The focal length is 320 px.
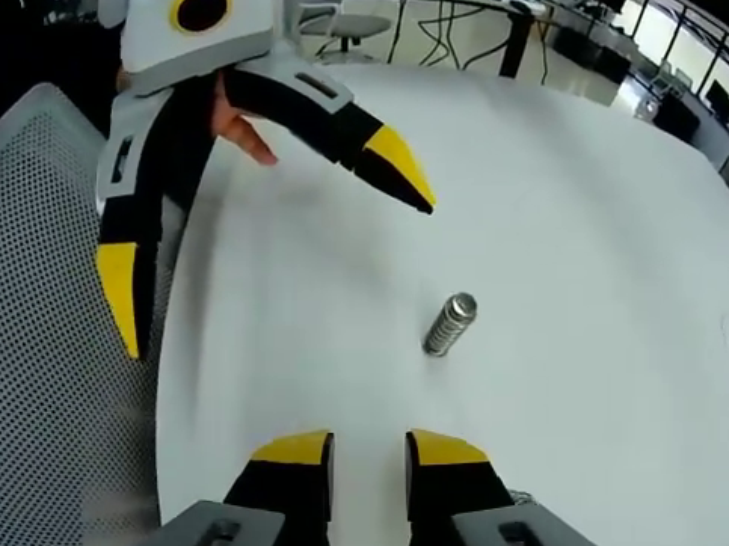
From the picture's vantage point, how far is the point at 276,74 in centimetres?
13.7

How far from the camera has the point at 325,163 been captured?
26.9cm

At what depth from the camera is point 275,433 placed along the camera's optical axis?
15.4cm

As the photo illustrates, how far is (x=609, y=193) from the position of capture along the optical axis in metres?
0.283

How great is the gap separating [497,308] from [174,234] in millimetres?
251

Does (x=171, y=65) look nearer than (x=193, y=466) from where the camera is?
Yes

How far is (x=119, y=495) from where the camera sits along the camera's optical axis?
119mm

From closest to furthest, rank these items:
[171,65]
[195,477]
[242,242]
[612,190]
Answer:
[171,65], [195,477], [242,242], [612,190]

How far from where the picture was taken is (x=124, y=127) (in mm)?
110

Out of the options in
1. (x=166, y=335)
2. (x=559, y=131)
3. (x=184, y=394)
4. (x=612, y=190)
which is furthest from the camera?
(x=559, y=131)

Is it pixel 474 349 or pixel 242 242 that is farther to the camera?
pixel 242 242

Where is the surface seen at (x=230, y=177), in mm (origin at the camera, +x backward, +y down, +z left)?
(-261, -88, 120)

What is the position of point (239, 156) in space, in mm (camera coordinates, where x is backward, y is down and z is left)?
(-278, -115, 120)

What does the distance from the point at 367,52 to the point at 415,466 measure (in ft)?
9.084

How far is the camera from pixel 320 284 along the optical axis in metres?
0.205

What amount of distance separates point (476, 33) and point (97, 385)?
3.408 metres

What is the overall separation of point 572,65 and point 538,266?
16.205ft

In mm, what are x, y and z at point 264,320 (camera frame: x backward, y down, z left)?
(-190, 29, 62)

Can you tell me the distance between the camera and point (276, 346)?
7.15 inches

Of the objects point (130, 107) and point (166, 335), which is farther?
point (166, 335)

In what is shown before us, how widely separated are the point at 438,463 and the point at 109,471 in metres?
0.197

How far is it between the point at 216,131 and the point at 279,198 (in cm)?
7.9

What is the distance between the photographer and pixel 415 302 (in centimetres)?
20.0
